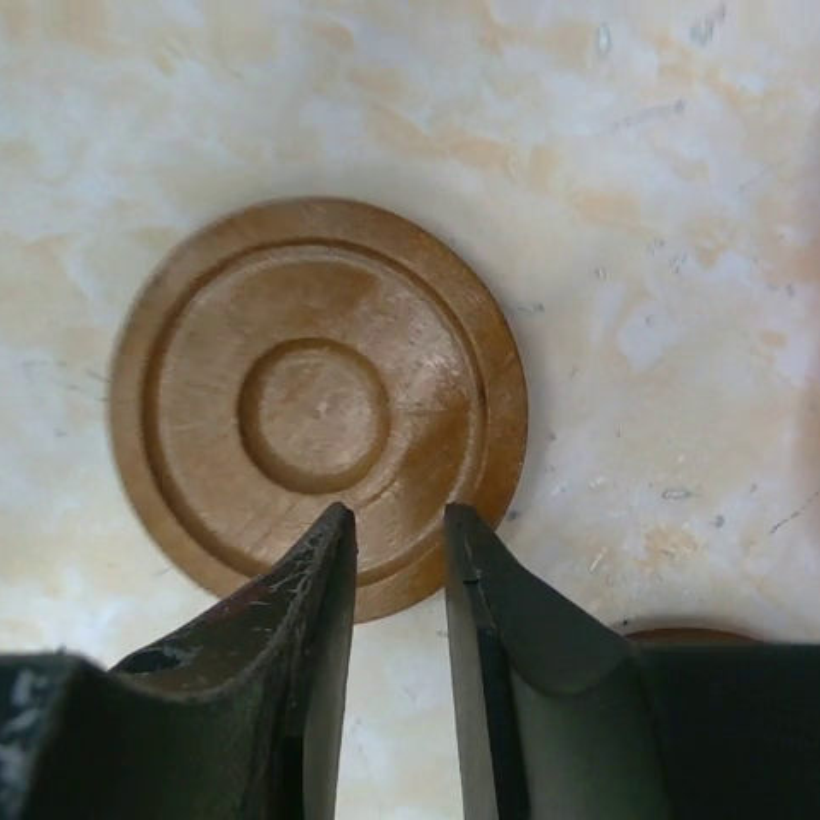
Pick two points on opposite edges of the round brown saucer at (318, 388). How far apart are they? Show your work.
True span: about 10.8 cm
Opposite edges: (114, 368), (525, 439)
Span in pixels = sqrt((525 - 114)^2 + (439 - 368)^2) = 417 px
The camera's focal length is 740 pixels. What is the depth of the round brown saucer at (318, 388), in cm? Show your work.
Distance from the camera = focal length * true span / span in pixels = 740 * 10.8 / 417 = 19.2 cm
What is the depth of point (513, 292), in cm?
19.0
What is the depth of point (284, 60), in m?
0.191
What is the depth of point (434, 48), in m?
0.187
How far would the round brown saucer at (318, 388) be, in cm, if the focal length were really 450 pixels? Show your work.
Distance from the camera = focal length * true span / span in pixels = 450 * 10.8 / 417 = 11.7 cm
